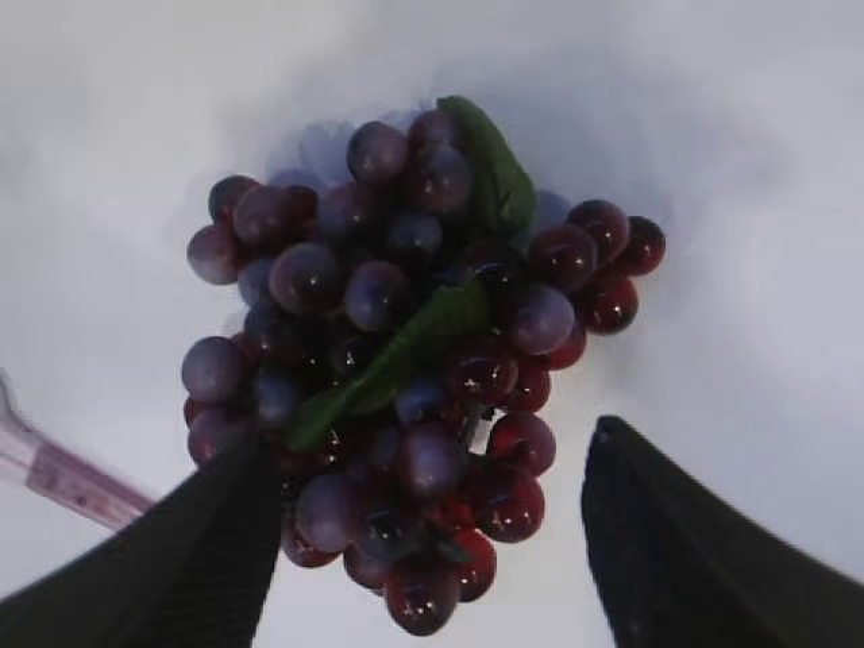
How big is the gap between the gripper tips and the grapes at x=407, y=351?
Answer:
0.040 m.
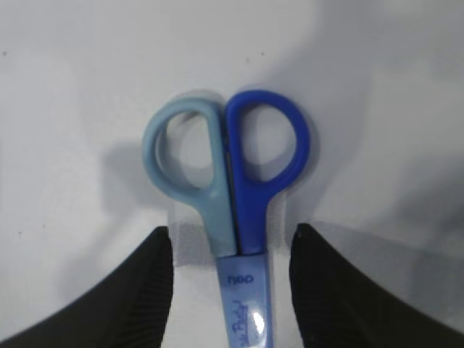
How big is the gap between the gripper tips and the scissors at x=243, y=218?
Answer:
0.008 m.
